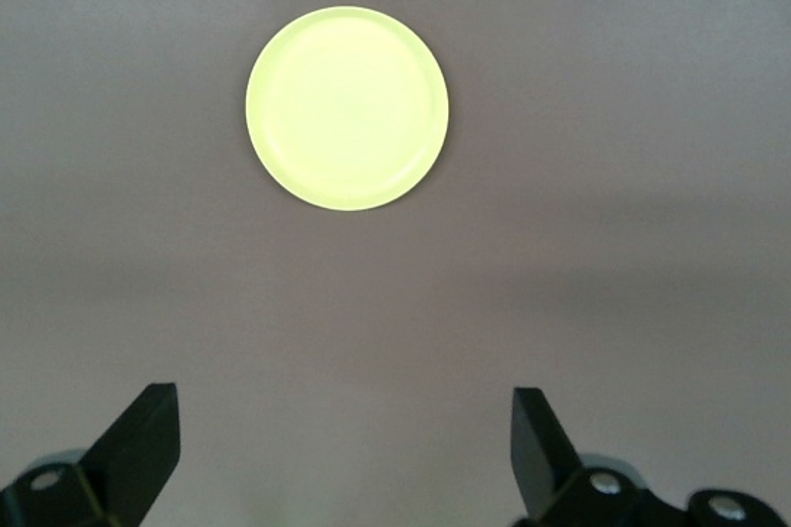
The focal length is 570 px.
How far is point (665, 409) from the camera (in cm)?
59.2
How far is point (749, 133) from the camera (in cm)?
52.7
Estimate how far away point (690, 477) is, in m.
0.610
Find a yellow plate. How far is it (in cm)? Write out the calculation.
Pixel: (347, 111)
Opposite edges: (347, 6), (347, 210)
Size in the image = 210 − 6 = 204 px
True size ≈ 18.6 cm
Distance = focal length × true size / size in the image = 570 × 18.6 / 204 = 52.0 cm
